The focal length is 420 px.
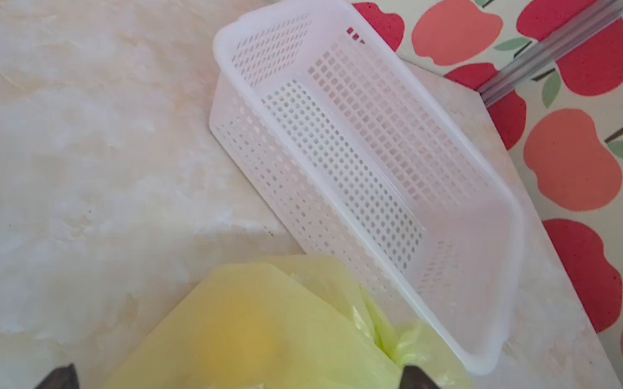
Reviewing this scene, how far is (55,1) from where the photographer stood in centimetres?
37.4

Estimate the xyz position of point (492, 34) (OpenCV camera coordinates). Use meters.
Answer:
(0.341, -0.295, 0.858)

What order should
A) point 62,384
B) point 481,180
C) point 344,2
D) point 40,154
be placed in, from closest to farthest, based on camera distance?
point 62,384 → point 40,154 → point 344,2 → point 481,180

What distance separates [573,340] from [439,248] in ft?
0.948

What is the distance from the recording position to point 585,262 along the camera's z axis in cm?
84.1

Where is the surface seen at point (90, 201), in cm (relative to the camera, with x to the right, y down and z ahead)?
(-18.3, 0.6, 32.3)

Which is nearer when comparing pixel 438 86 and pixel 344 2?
pixel 344 2

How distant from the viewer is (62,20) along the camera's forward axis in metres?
0.371

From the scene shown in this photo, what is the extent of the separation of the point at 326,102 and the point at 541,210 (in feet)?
1.792

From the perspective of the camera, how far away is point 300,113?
0.536m

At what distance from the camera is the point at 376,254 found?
1.160ft

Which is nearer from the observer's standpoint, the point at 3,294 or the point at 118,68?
the point at 3,294

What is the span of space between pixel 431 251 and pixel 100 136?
412 millimetres

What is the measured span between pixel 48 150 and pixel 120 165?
0.061 m

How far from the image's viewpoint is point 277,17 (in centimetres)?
42.1

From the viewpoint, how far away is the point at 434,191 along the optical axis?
578 millimetres

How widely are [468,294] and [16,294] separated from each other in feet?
1.337

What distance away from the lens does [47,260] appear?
28.6 cm

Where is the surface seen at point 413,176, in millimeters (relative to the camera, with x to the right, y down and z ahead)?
(127, -26, 579)

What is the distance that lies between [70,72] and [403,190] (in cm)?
42.7

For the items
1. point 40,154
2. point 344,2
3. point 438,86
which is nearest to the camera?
point 40,154

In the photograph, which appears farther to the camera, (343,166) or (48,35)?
(343,166)

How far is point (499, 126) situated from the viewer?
0.981m
